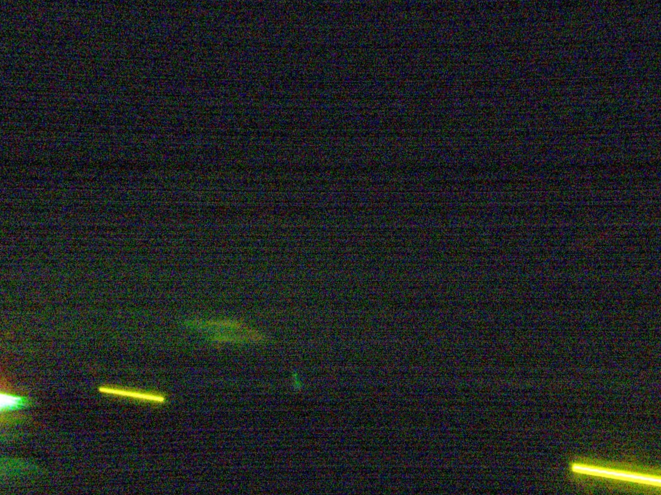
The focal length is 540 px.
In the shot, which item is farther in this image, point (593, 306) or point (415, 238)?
point (415, 238)

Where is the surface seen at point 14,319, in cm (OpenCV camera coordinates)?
(-233, 52, 418)

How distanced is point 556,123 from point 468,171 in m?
0.37

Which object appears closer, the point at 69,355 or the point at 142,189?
the point at 142,189

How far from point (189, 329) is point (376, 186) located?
4.49 ft

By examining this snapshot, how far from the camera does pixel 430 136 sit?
2265 mm

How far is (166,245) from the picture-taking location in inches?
126

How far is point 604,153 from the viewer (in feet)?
6.15

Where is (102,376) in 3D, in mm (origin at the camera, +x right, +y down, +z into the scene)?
(-1398, 772, 3418)

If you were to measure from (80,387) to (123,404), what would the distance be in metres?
0.43

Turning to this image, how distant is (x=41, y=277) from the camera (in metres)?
3.98

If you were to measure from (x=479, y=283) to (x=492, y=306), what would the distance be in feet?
0.32

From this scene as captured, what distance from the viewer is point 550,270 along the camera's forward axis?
1.96m

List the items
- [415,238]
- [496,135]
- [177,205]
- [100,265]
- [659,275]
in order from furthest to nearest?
[100,265] > [177,205] > [415,238] > [496,135] > [659,275]

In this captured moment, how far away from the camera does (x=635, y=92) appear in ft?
6.10

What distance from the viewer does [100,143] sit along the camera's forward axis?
11.8ft

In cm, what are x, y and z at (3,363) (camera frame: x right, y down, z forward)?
(-263, 91, 454)

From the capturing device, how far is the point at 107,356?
3.44 metres

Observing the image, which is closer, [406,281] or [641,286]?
[641,286]

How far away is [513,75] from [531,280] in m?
0.75

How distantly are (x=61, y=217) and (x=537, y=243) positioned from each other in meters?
3.21

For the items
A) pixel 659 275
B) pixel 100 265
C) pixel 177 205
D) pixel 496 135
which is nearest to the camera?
pixel 659 275

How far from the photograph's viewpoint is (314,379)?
98.3 inches
